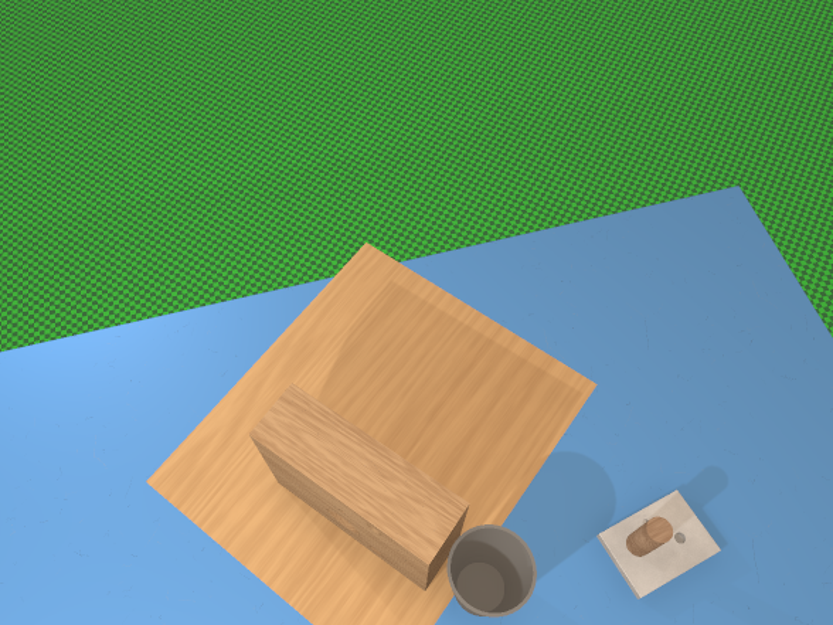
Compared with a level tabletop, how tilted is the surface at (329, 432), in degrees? 0
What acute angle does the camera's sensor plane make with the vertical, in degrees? 60
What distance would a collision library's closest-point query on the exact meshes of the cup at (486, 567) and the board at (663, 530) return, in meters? 0.102
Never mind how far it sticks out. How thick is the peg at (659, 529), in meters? 0.023
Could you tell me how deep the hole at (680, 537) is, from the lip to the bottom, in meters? 0.007
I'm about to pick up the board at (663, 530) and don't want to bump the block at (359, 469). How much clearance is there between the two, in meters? 0.140
